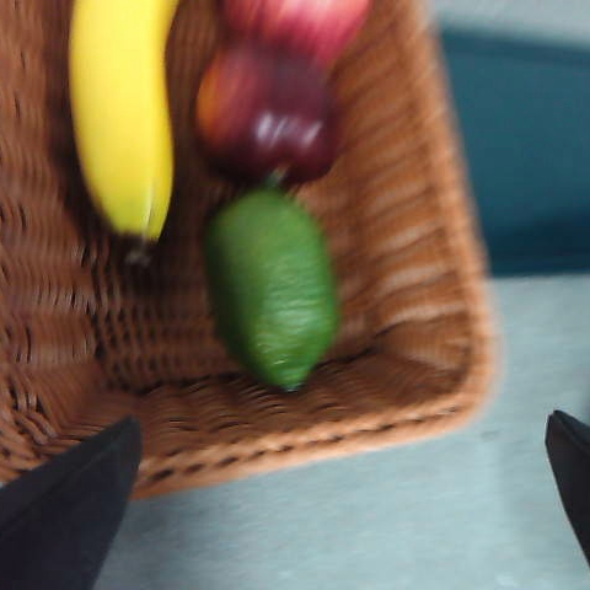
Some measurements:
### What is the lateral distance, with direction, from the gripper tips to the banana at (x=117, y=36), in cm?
Left: 9.6 cm

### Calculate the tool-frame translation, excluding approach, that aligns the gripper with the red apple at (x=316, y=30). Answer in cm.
Left: 1.4 cm and up: 9.4 cm

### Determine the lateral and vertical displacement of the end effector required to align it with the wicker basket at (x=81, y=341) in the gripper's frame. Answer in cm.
Left: 11.1 cm and down: 2.8 cm

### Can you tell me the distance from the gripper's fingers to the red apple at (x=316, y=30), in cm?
19.6 cm

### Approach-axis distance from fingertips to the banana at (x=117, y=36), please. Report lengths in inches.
6.0 in

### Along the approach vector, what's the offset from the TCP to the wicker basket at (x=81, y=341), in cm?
10.7 cm

